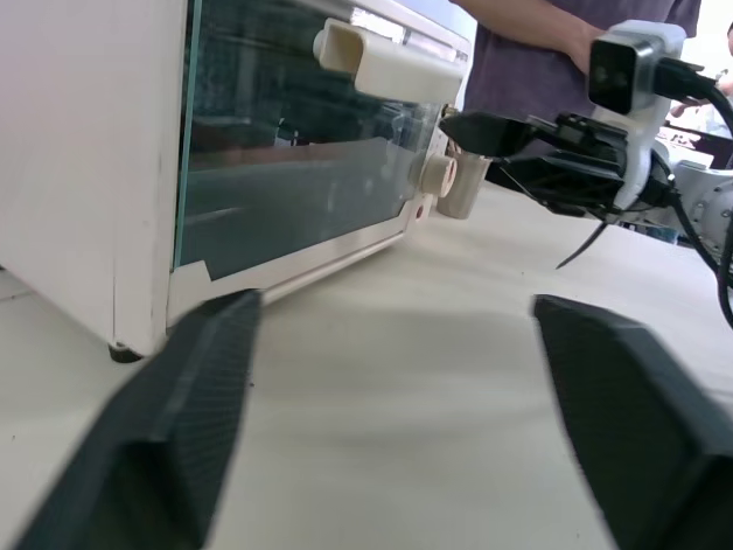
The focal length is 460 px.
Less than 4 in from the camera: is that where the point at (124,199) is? nope
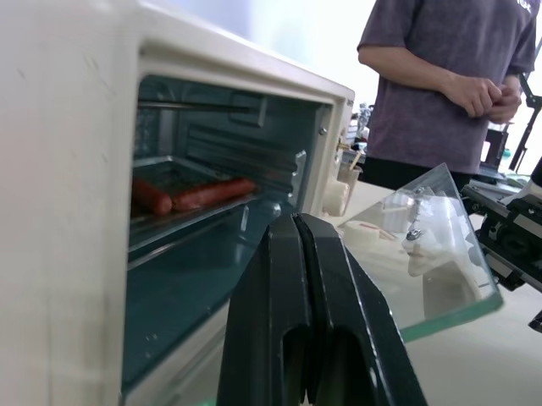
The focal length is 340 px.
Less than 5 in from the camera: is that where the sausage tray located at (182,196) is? nope
